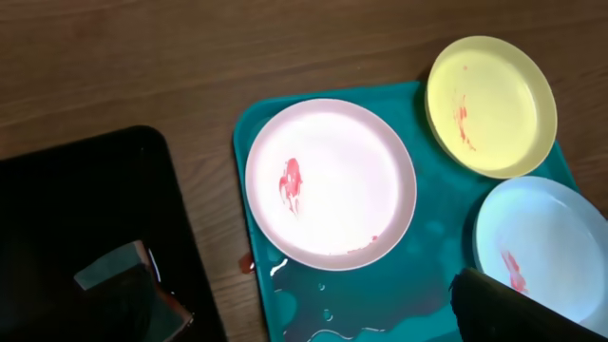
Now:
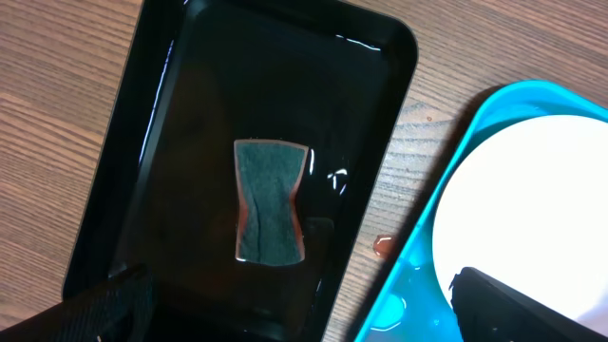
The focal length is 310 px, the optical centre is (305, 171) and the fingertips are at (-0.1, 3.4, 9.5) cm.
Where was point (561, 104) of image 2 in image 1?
[279, 106]
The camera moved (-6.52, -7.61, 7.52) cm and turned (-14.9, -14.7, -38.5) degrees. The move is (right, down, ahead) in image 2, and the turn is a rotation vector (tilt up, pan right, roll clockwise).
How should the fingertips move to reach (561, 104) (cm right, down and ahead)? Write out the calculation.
In image 1: (279, 106)
Lens distortion: small
Without the rotation = (279, 106) rotated by (14.9, 14.7, 38.5) degrees = (436, 43)
Shift in x = 436 - 561 = -125 px
Pixels from centre = 436 - 305 = 131 px
Depth = (focal length * move right - pixels from centre * move ahead) / shift = (310 * (-6.52) - 131 * 7.52) / (-125) = (-2021.2 - 985.12) / (-125) = -3006.32 / (-125) = 24.1 cm
Right of the camera: about 20.3 cm
Down from the camera: about -5.3 cm
From the fingertips = (right, down, depth) - fingertips = (20.3, -5.3, 24.1) - (-0.1, 3.4, 9.5) = (20.4, -8.7, 14.6) cm
Would closing now pinch that exact spot? no
